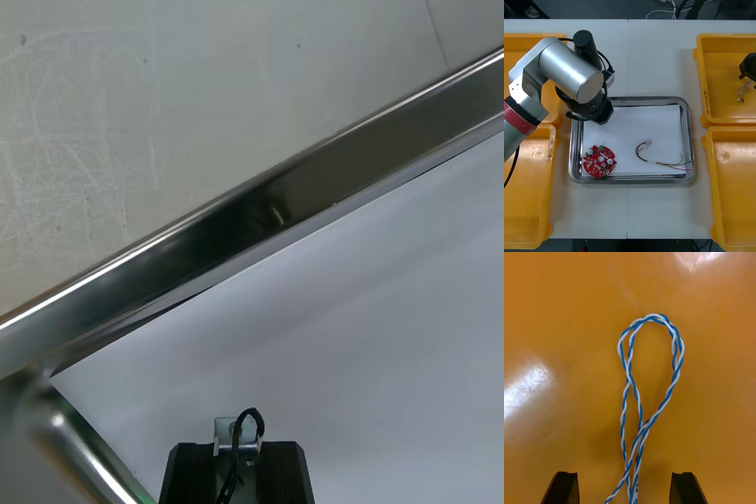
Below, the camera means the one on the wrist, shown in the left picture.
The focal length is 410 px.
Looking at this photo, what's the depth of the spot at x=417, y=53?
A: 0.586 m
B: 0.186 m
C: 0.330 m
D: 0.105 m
D
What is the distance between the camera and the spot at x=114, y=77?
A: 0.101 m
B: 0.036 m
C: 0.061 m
A
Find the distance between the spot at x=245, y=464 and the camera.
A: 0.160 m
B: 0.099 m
B
